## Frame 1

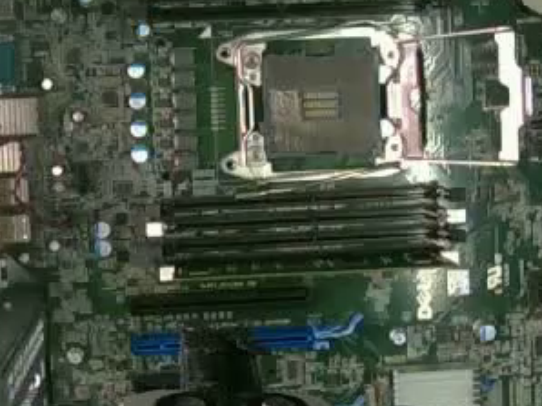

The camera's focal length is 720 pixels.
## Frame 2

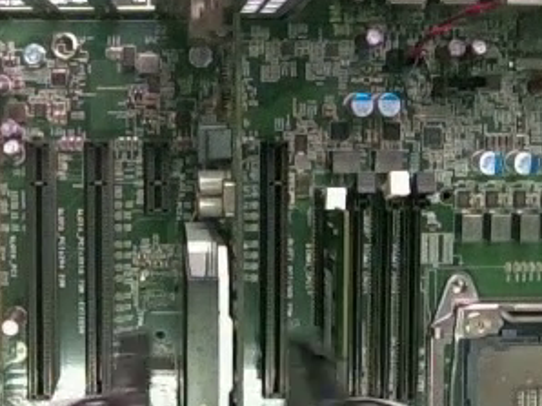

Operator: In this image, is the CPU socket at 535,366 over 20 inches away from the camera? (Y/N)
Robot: N.
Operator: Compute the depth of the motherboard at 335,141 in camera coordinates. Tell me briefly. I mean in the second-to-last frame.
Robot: About 14.3 inches.
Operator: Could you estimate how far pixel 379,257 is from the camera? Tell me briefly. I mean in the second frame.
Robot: Its depth is about 10.4 inches.
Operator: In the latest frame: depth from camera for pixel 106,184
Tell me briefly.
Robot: It's roughly 9.8 inches from the lens.
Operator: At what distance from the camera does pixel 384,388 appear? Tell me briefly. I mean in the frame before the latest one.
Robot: Estimated at 15.2 inches.
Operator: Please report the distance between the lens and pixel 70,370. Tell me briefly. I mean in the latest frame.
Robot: About 10.0 inches from the camera.
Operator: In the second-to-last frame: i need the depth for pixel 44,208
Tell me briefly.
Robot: Looks like 13.6 inches.
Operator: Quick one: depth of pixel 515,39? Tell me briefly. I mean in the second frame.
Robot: Somewhere near 10.3 inches.
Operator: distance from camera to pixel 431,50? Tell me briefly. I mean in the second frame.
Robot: It's 10.1 inches away.
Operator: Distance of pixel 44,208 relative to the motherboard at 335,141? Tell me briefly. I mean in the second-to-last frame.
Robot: About 5.9 inches.
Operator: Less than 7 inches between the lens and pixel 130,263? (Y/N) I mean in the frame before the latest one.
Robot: N.
